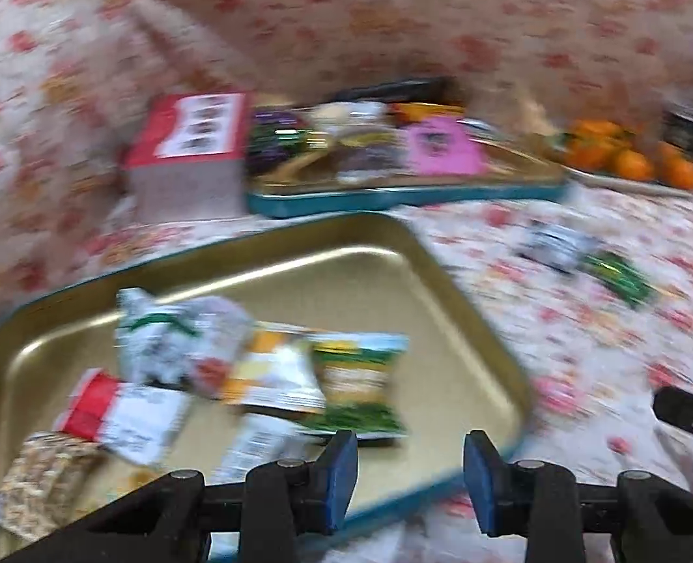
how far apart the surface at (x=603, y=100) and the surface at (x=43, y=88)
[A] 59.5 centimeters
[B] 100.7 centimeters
[A]
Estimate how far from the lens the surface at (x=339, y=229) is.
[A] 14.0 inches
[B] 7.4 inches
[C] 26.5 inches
[A]
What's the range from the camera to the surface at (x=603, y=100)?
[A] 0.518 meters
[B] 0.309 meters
[A]
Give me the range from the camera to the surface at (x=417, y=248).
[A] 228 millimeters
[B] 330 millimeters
[B]
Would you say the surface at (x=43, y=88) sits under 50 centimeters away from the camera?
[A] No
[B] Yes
[B]
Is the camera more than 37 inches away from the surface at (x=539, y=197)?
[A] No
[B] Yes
[A]
